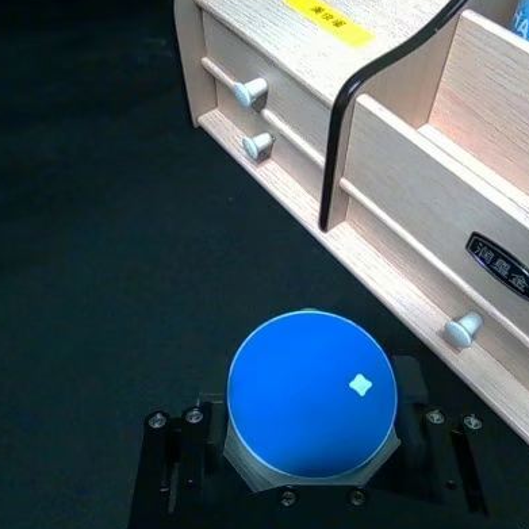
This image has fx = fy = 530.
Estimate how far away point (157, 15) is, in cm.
39.1
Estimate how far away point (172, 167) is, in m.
0.298
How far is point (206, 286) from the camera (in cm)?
25.1
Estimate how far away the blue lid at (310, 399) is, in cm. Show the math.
Real size ≈ 5.0 cm
Endpoints: (296, 474), (328, 314)
Apparent size = sqrt((328 - 296)^2 + (474 - 314)^2) = 163 px
Depth = focal length * real size / apparent size = 530 * 5.0 / 163 = 16.3 cm
